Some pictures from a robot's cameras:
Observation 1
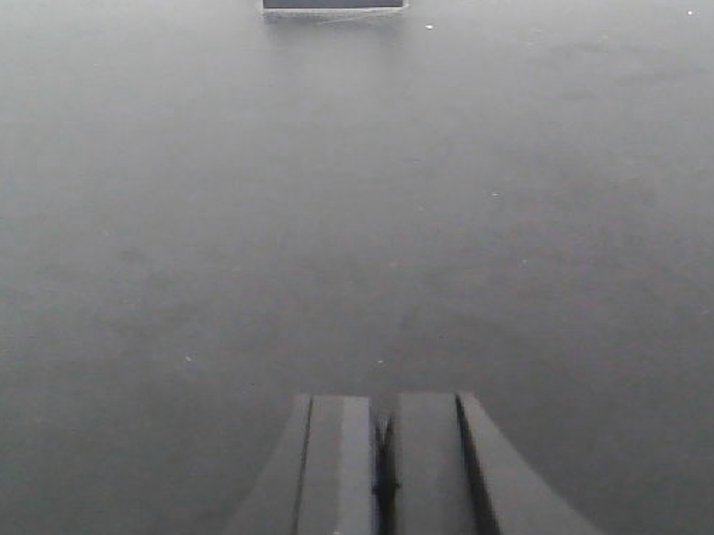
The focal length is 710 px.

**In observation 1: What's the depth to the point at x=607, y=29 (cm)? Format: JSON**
{"value_cm": 66.0}

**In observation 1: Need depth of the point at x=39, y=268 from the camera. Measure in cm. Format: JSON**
{"value_cm": 38.3}

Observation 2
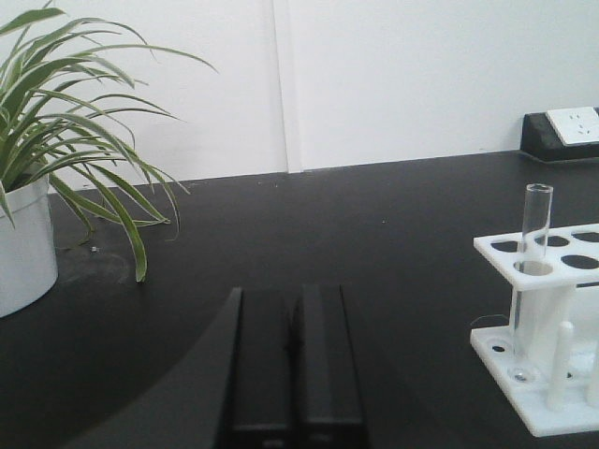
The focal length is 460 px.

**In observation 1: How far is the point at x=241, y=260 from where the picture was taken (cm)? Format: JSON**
{"value_cm": 38.4}

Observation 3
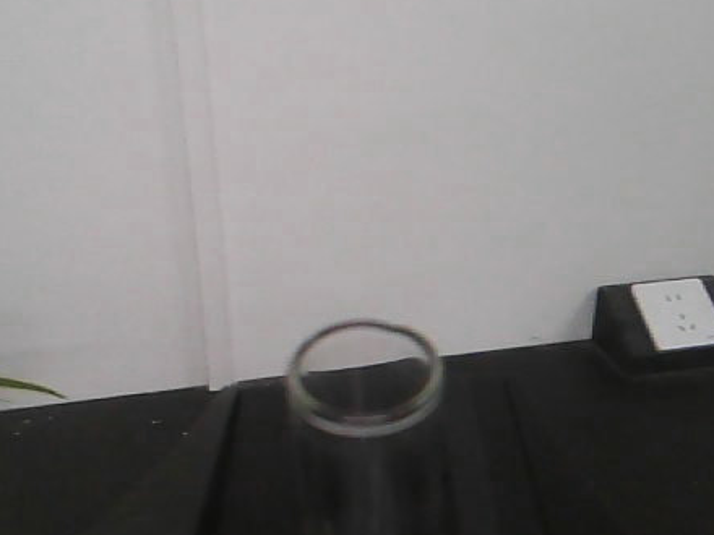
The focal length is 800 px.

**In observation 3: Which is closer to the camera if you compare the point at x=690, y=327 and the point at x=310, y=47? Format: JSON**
{"value": "point at x=310, y=47"}

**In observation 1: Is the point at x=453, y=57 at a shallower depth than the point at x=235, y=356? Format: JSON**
{"value": false}

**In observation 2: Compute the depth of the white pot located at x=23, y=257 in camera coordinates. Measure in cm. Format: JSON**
{"value_cm": 47.4}

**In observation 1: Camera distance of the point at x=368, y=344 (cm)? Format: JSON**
{"value_cm": 32.5}

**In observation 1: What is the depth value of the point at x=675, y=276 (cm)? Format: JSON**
{"value_cm": 35.6}

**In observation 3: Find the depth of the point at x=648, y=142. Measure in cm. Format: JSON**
{"value_cm": 85.8}

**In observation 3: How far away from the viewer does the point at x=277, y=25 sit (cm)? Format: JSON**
{"value_cm": 73.7}

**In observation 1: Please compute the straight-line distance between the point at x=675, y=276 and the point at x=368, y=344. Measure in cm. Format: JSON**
{"value_cm": 16.4}

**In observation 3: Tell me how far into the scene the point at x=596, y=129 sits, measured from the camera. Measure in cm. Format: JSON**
{"value_cm": 84.0}

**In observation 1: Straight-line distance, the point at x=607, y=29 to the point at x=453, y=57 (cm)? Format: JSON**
{"value_cm": 16.3}

